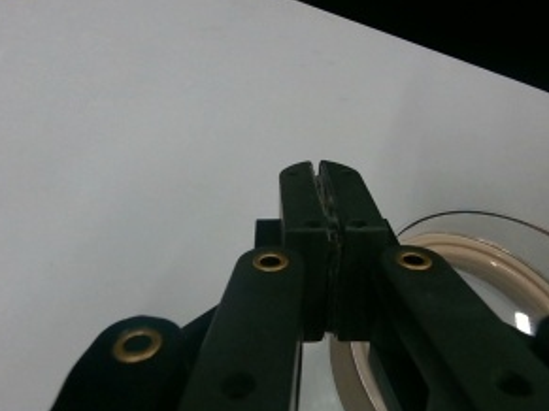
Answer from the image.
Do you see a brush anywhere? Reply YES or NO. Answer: NO.
Locate the lid and estimate the distance from the camera (centimeters). Answer: x=493, y=261, 13.6 cm
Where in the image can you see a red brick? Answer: I can't answer that: there isn't a red brick in the photo.
Need depth of the spot at x=48, y=276 from the camera. Answer: About 20.1 cm from the camera.
How far into the scene is the spot at x=468, y=153, counting from the camera? Answer: Roughly 33.7 cm.
